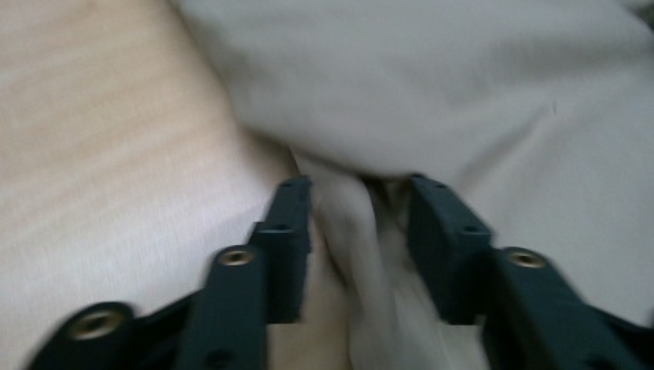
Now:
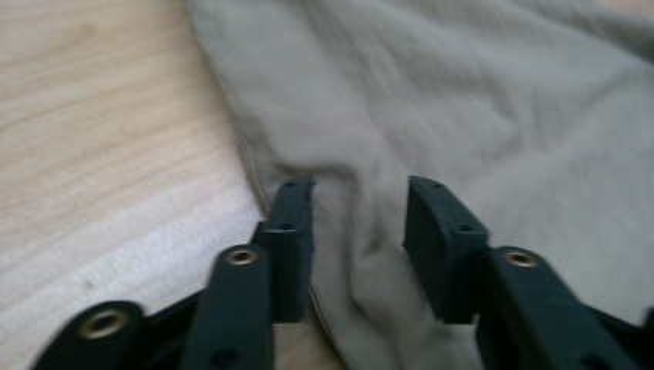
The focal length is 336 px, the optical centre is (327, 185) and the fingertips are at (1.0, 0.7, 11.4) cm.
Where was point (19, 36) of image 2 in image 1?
[35, 5]
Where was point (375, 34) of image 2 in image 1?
out of view
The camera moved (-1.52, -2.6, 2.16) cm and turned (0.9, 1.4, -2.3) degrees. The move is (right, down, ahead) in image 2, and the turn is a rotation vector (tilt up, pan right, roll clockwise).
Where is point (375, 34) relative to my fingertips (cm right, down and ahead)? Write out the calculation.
In image 1: out of view, so can't triangulate
Depth by eye ~ 15.5 cm
Right of the camera = (x - centre x) * depth / focal length = (375 - 327) * 15.5 / 336 = 2.2 cm
Down from the camera = (y - centre y) * depth / focal length = (34 - 185) * 15.5 / 336 = -7.0 cm
From the fingertips = (right, down, depth) - fingertips = (2.2, -7.0, 15.5) - (1.0, 0.7, 11.4) = (1.2, -7.7, 4.1) cm
If I closed now, would that point be between the fingertips? no
